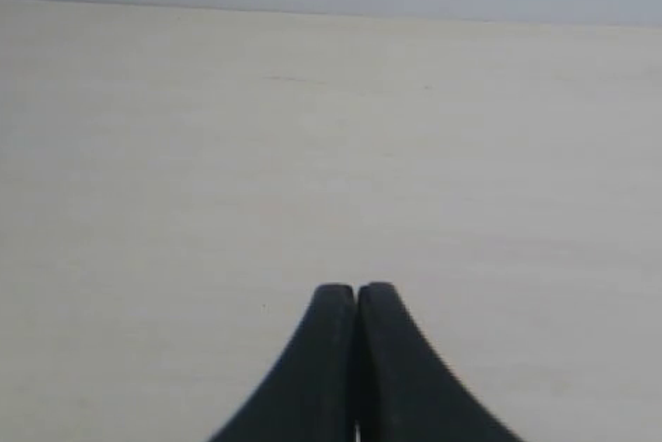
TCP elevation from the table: 18.0 cm
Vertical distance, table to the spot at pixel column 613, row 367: 0.0 cm
